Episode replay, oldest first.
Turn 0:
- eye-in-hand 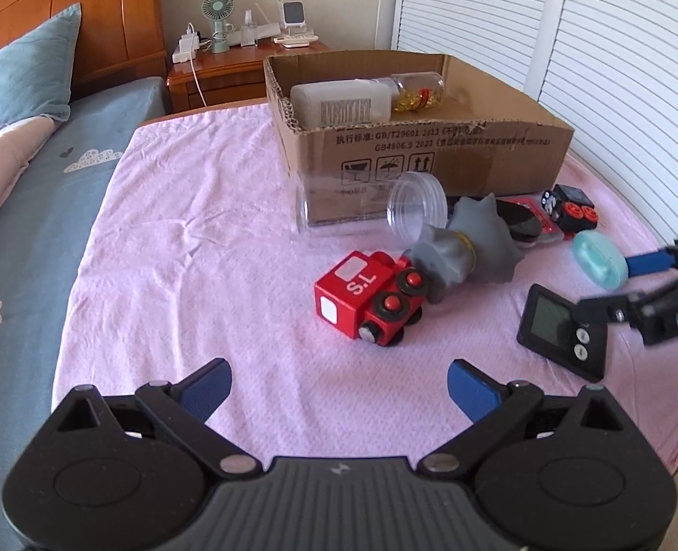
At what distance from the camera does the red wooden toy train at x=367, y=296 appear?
176 millimetres.

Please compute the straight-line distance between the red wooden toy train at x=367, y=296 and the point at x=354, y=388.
49 millimetres.

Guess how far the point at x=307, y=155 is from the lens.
203 millimetres.

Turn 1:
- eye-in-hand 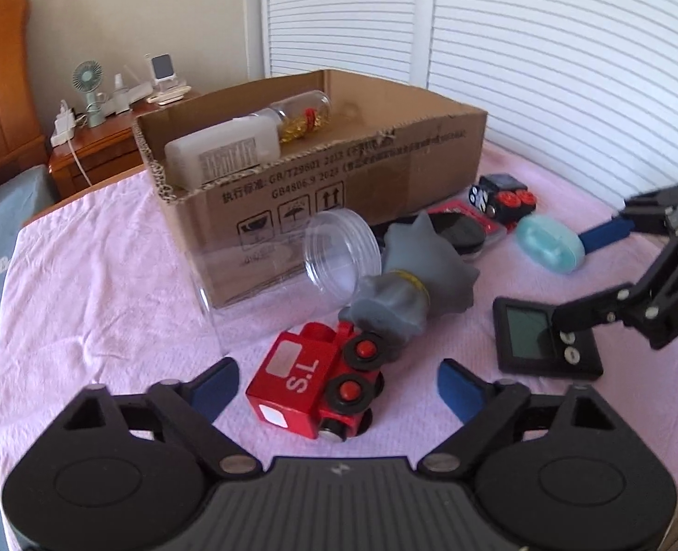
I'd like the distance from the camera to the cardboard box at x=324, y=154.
178 millimetres.

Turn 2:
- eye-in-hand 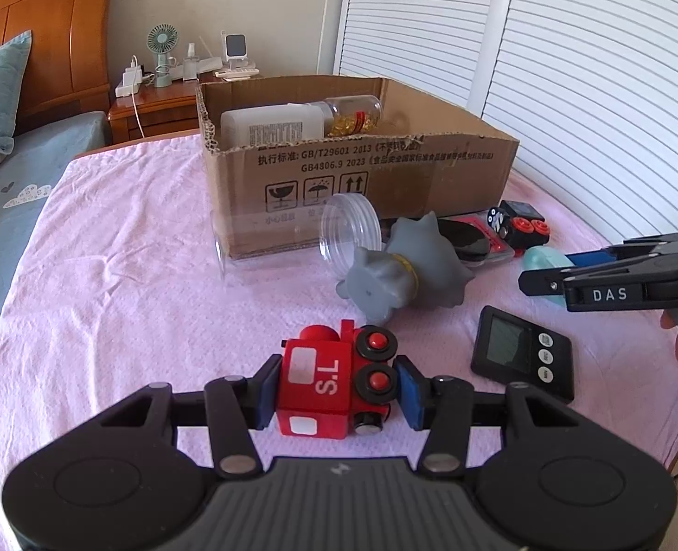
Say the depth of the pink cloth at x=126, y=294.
188 millimetres.

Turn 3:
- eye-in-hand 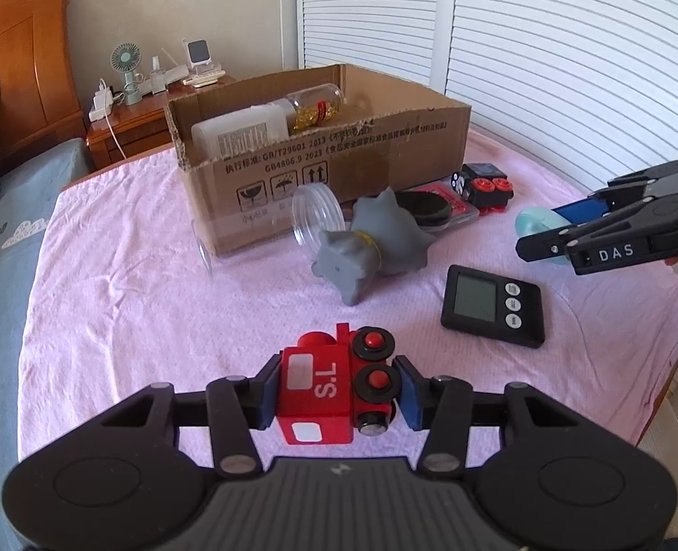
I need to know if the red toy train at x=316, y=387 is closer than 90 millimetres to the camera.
No.

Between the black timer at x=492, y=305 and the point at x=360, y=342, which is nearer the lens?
The point at x=360, y=342.

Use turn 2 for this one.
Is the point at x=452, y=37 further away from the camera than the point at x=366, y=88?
Yes.

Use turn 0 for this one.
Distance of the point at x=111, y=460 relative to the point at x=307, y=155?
189 millimetres.

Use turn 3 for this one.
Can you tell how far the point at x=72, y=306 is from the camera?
212 millimetres.

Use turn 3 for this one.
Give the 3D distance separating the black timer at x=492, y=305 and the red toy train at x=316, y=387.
133 millimetres.

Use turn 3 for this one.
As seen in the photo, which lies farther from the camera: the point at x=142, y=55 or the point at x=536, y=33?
The point at x=142, y=55.

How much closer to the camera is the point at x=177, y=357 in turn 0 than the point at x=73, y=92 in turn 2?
508 millimetres.

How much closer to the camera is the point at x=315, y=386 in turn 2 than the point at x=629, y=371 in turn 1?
27 millimetres.

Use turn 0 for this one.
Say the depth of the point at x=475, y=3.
663 millimetres.

